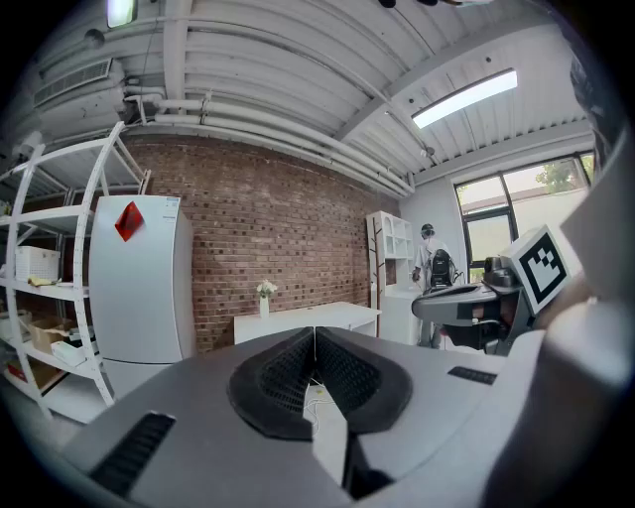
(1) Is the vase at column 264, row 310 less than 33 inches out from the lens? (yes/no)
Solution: No.
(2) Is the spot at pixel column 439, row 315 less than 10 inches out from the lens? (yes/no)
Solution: Yes.
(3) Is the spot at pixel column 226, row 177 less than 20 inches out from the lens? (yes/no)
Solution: No.
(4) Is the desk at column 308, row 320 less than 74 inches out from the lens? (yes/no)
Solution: Yes.
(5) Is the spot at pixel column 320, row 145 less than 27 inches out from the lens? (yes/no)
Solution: No.
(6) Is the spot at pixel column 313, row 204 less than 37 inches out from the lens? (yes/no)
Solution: No.
